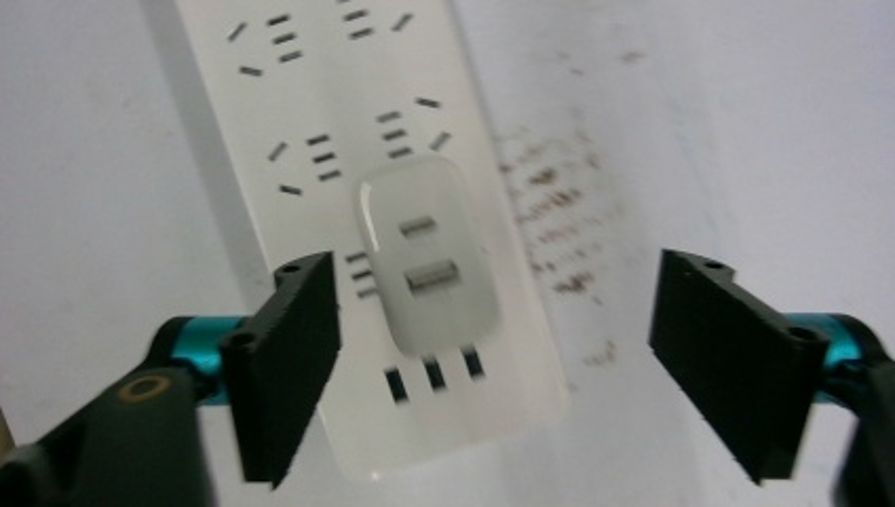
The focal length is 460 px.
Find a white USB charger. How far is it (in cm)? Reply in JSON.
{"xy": [425, 256], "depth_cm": 15.8}
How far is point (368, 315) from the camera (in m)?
0.16
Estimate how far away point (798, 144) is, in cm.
18.9
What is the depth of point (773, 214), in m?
0.19
